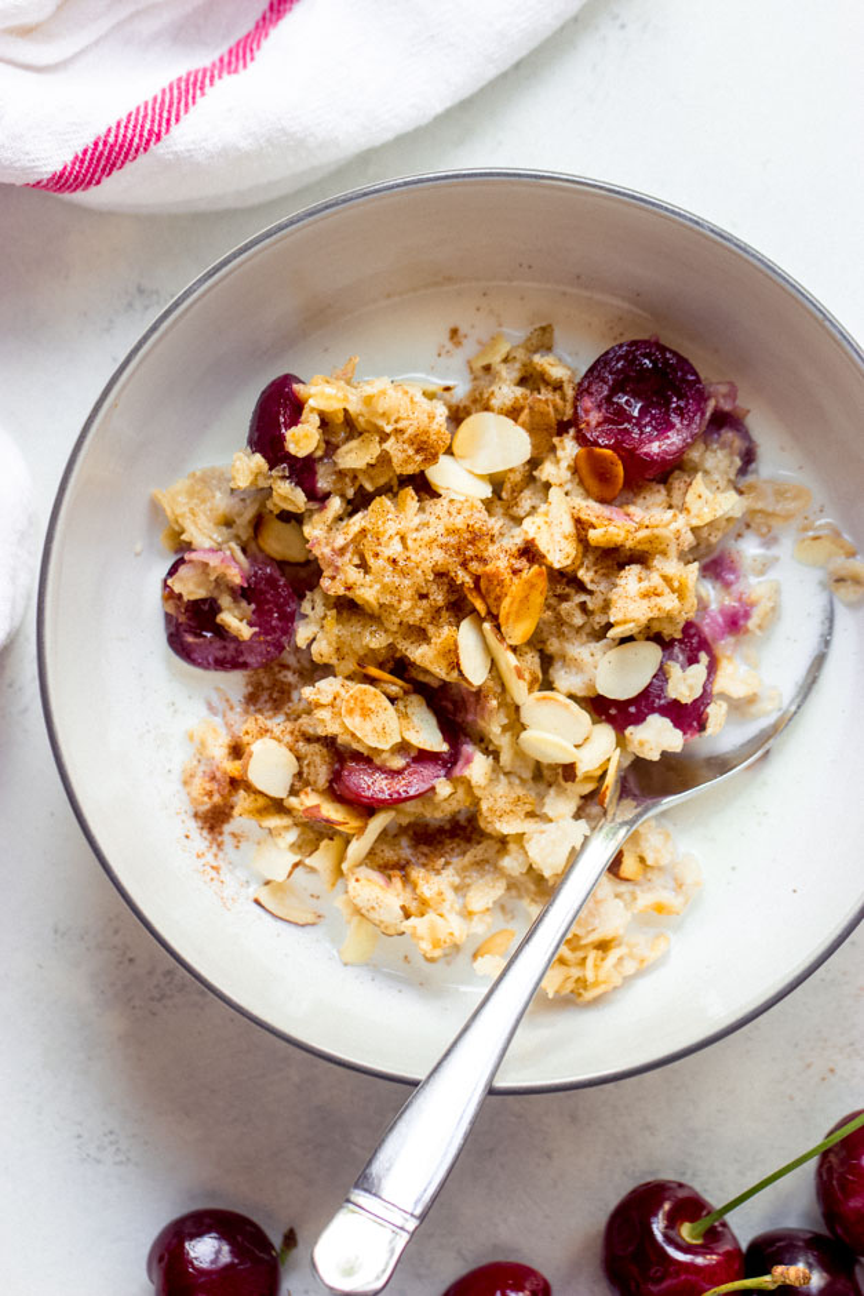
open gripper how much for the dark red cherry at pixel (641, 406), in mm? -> about 23 mm
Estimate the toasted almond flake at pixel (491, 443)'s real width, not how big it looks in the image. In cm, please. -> about 1.0 cm
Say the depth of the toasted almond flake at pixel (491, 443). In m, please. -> about 0.294 m
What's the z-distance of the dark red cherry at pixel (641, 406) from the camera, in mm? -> about 295 mm
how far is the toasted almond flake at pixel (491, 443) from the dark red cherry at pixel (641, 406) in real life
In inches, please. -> about 1.1 in
